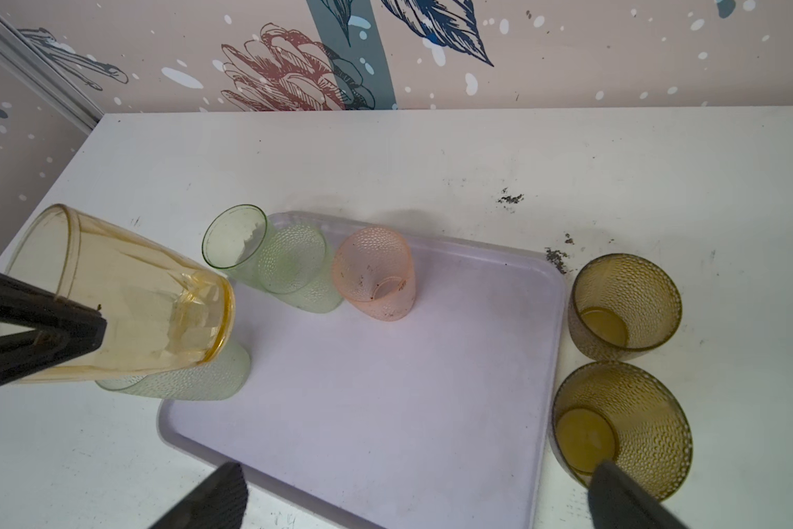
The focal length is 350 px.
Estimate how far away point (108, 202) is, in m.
0.558
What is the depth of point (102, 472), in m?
0.370
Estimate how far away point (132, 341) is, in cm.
17.9
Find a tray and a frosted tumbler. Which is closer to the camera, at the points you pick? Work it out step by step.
Tray: pixel (386, 423), depth ≈ 33.2 cm
Frosted tumbler: pixel (164, 302), depth ≈ 19.4 cm
Compare the depths: 19.4 < 33.2
Closer: frosted tumbler
